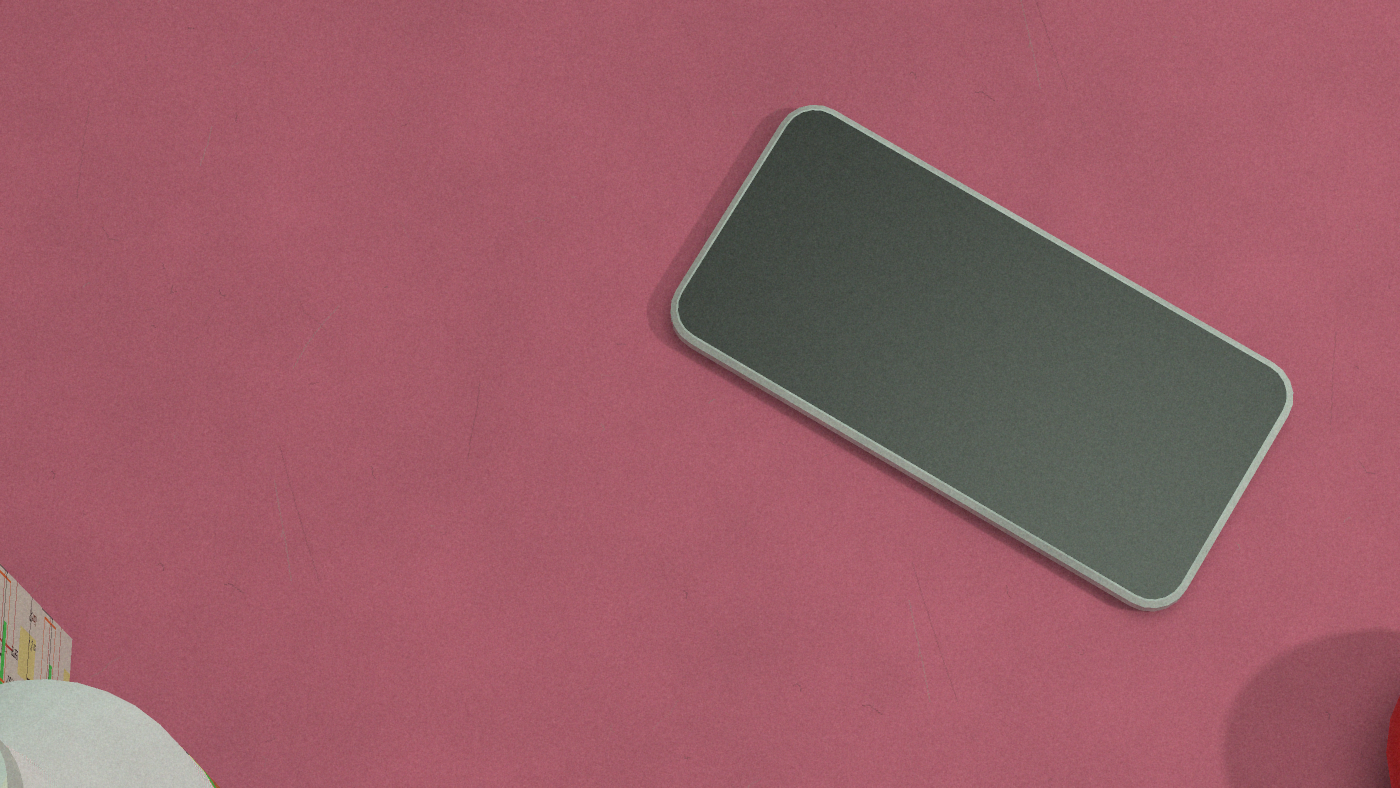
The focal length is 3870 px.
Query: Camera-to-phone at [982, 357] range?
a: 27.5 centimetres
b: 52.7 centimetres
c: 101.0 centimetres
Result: c: 101.0 centimetres
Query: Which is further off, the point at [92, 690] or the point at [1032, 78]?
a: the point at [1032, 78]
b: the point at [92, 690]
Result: a: the point at [1032, 78]
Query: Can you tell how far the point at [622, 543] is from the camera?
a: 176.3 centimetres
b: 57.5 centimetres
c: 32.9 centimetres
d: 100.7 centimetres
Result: d: 100.7 centimetres
